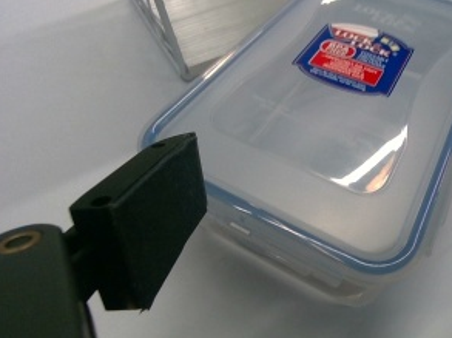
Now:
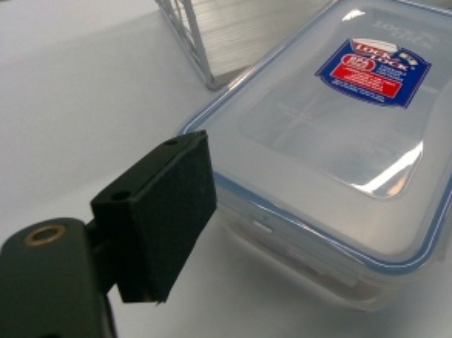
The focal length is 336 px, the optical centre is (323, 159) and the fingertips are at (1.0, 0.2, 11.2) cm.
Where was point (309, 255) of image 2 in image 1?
[289, 256]
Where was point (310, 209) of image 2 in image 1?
[290, 207]
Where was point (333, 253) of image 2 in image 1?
[315, 254]
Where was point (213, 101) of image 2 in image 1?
[185, 93]
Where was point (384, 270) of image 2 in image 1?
[369, 270]
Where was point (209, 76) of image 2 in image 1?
[182, 66]
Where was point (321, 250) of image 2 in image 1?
[302, 251]
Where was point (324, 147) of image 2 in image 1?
[303, 140]
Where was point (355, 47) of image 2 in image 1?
[334, 32]
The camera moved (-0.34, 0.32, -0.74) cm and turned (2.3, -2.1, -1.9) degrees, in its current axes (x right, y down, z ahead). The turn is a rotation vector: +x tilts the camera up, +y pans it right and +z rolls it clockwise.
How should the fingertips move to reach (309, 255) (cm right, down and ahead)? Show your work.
Match in image 1: (289, 256)
Lens distortion: small
Without the rotation = (289, 256) rotated by (-2.3, 2.1, 1.9) degrees = (298, 269)
Parallax in y = 269 - 255 = 14 px
Pixels from centre = 269 - 159 = 110 px
Depth = (focal length * move down - pixels from centre * move ahead) / parallax = (336 * 0.32 - 110 * (-0.74)) / 14 = (107.52 - (-81.4)) / 14 = 188.92 / 14 = 13.5 cm
Right of the camera = (x - centre x) * depth / focal length = (309 - 323) * 13.5 / 336 = -0.6 cm
Down from the camera = (y - centre y) * depth / focal length = (255 - 159) * 13.5 / 336 = 3.9 cm
Offset = (right, down, depth) - fingertips = (-0.6, 3.9, 13.5) - (1.0, 0.2, 11.2) = (-1.6, 3.7, 2.3) cm
Between the fingers? no
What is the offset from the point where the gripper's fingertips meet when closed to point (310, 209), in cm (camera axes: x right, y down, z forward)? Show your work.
Match in image 1: (290, 207)
Lens distortion: small
Without the rotation = (290, 207) rotated by (-2.3, 2.1, 1.9) degrees = (300, 220)
Parallax in y = 220 - 209 = 11 px
Pixels from centre = 220 - 159 = 61 px
Depth = (focal length * move down - pixels from centre * move ahead) / parallax = (336 * 0.32 - 61 * (-0.74)) / 11 = (107.52 - (-45.14)) / 11 = 152.66 / 11 = 13.9 cm
Right of the camera = (x - centre x) * depth / focal length = (310 - 323) * 13.9 / 336 = -0.5 cm
Down from the camera = (y - centre y) * depth / focal length = (209 - 159) * 13.9 / 336 = 2.1 cm
Offset = (right, down, depth) - fingertips = (-0.5, 2.1, 13.9) - (1.0, 0.2, 11.2) = (-1.5, 1.9, 2.7) cm
Between the fingers? no
